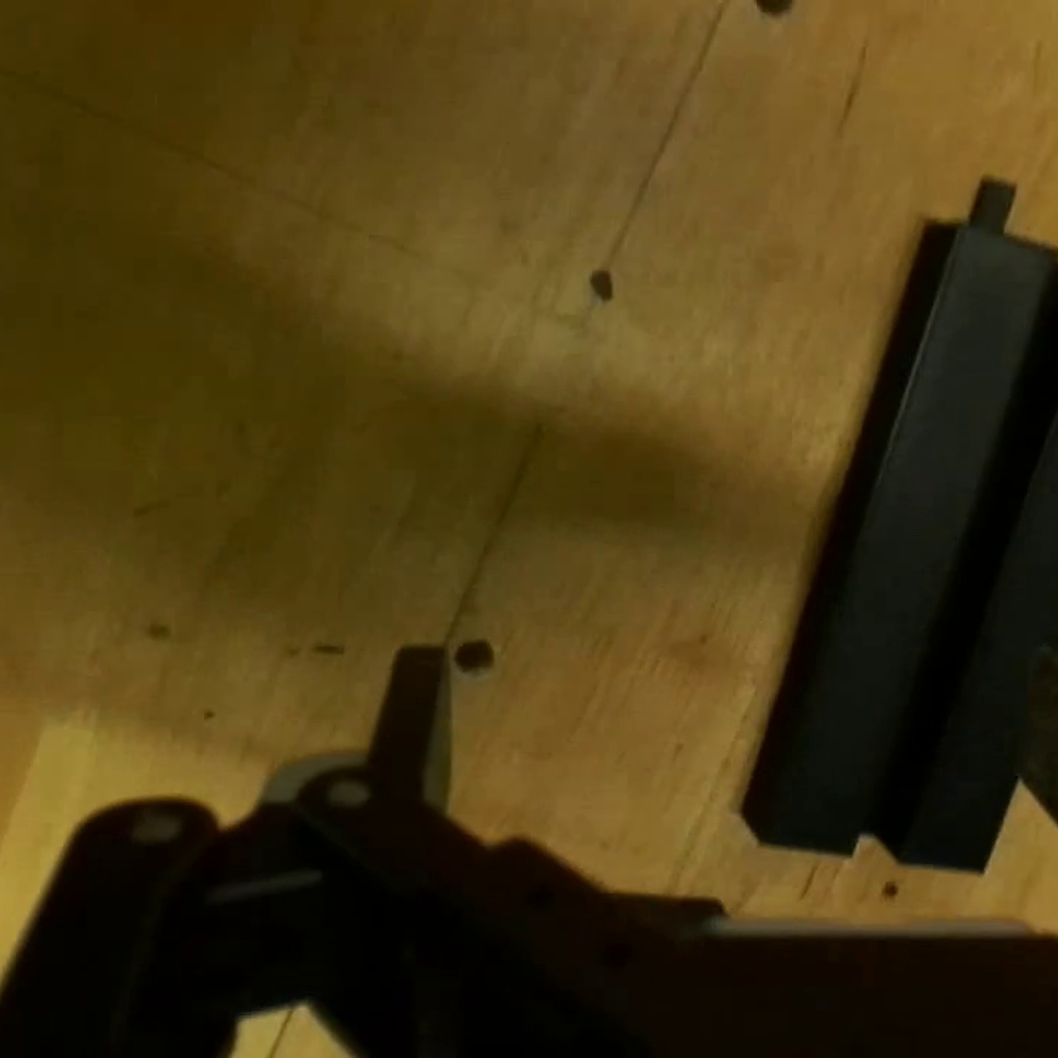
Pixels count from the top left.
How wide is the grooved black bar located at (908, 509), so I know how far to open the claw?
About 1.3in
